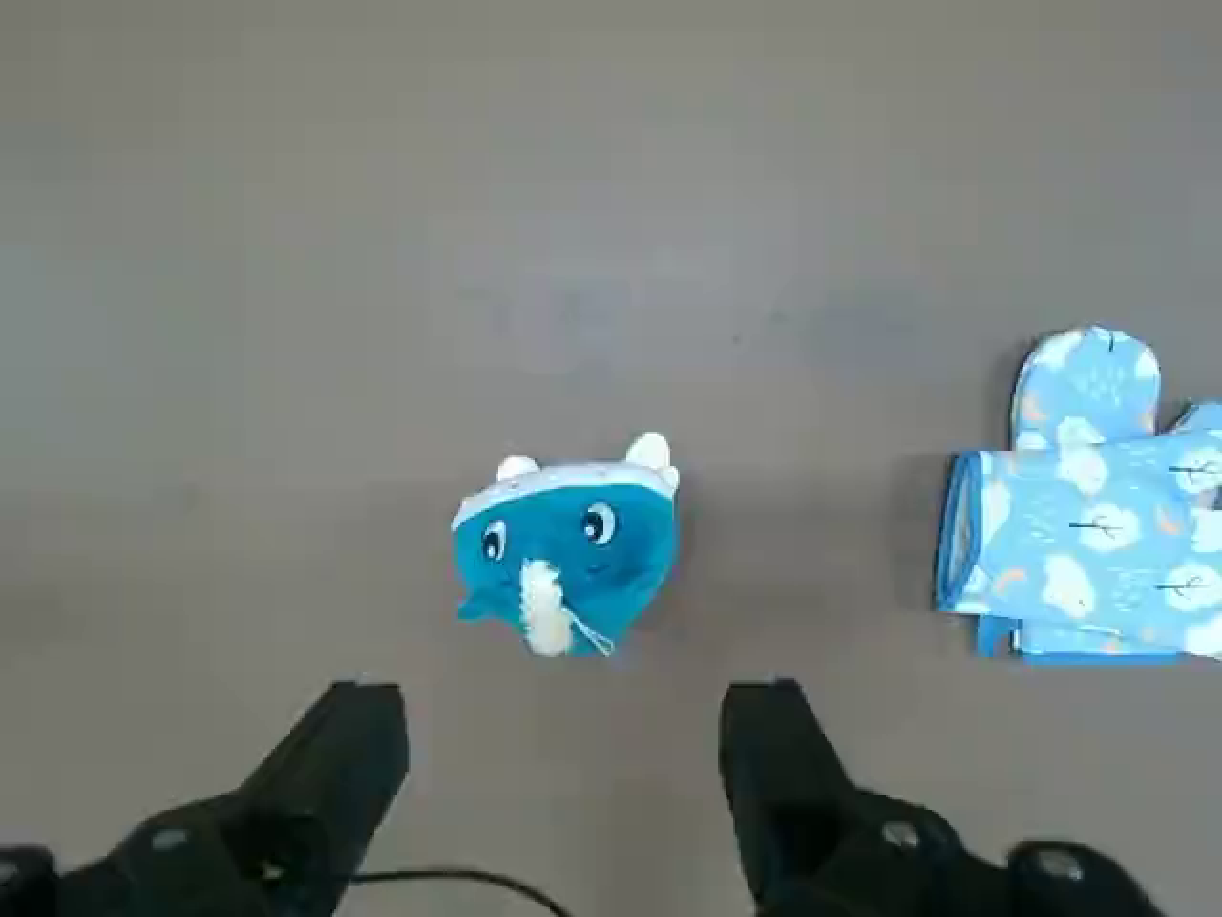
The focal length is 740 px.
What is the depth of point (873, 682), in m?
0.602
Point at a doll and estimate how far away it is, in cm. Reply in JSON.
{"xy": [566, 543], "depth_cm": 40.8}
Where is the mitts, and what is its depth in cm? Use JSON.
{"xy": [1089, 507], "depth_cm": 55.3}
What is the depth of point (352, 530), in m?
0.596
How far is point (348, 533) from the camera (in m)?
0.597
